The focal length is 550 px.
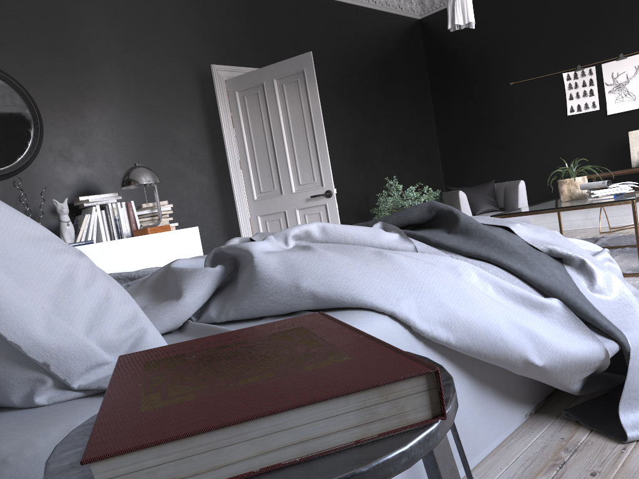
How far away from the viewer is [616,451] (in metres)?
1.65

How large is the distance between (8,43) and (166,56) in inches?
56.6

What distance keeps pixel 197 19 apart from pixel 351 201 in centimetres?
286

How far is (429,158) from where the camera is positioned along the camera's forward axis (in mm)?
8593

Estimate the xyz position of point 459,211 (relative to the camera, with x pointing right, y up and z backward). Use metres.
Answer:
(0.50, 0.14, -1.99)

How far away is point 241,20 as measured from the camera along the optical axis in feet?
20.1

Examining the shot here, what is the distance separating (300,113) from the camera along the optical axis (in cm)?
555

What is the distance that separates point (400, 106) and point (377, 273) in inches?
277

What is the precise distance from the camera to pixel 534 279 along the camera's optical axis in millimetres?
1765

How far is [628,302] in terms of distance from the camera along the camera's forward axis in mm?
1887

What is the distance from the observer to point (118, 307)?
1.12m

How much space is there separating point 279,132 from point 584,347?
446 centimetres

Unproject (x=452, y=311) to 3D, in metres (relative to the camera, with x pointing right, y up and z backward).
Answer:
(0.37, -0.17, -1.53)

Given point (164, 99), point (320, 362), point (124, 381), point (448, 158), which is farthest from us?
point (448, 158)

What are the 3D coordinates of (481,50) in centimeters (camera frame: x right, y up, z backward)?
(236, 293, -807)

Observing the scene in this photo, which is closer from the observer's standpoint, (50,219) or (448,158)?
(50,219)

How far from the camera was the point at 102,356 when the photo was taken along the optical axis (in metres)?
1.06

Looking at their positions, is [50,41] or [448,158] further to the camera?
[448,158]

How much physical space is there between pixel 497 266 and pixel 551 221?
6546 mm

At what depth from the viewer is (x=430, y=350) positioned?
1.55m

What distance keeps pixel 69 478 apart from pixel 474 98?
8.57m

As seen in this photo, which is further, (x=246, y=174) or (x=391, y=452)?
(x=246, y=174)

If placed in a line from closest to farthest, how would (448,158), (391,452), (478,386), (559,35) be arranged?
(391,452)
(478,386)
(559,35)
(448,158)
